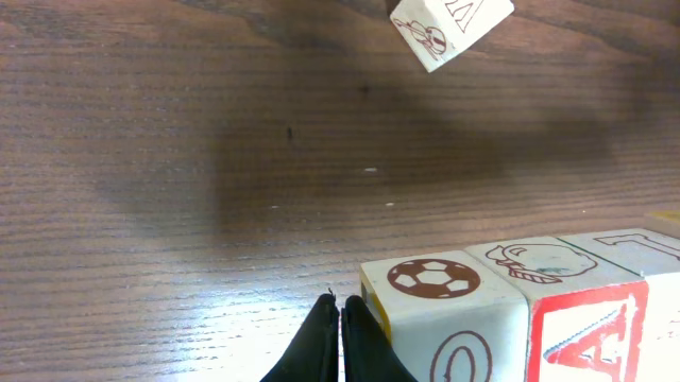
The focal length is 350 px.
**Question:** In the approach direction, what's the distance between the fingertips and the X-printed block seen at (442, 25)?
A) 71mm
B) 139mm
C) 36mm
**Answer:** A

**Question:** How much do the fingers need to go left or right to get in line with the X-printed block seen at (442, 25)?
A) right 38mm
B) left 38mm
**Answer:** A

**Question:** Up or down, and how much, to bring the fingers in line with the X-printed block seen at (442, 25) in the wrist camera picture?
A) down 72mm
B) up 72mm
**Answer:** B

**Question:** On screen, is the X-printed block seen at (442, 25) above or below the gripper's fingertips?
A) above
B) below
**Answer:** A

